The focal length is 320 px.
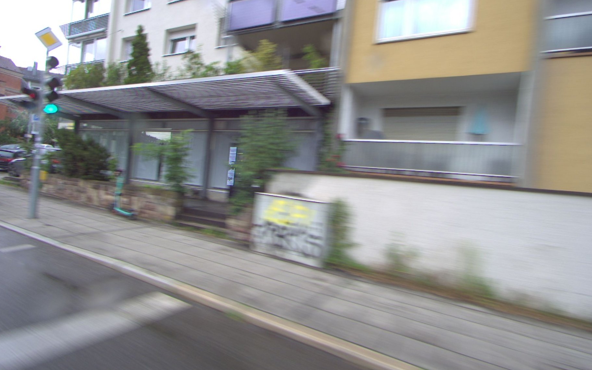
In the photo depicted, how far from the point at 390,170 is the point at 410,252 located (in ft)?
12.7

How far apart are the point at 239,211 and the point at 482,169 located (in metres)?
5.97

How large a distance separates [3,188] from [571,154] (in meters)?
17.1

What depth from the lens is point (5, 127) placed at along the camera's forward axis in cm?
3585

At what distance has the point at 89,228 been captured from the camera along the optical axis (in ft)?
22.6

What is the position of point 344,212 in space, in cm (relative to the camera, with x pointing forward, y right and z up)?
(596, 91, -50)

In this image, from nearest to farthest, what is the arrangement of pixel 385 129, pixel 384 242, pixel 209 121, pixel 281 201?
pixel 384 242 < pixel 281 201 < pixel 385 129 < pixel 209 121

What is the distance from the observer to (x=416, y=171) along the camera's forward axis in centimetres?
858

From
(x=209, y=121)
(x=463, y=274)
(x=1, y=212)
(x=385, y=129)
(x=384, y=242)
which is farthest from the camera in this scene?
(x=209, y=121)

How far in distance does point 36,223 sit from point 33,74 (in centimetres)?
7599

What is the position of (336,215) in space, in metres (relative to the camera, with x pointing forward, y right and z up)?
(5.97, 0.75, -0.55)

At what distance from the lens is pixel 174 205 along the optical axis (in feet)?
26.8

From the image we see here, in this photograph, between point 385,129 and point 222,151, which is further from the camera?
point 222,151

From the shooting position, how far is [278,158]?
7.08 m

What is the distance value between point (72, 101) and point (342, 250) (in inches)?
448

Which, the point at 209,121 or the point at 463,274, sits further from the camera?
the point at 209,121

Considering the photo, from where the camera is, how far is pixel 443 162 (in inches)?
327

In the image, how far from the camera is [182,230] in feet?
25.0

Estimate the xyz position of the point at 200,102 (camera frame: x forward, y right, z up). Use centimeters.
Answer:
(1035, -308, 256)

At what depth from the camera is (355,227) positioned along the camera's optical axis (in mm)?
5906

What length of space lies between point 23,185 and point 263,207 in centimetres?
1117

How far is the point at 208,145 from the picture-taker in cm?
1147

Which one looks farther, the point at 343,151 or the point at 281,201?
the point at 343,151
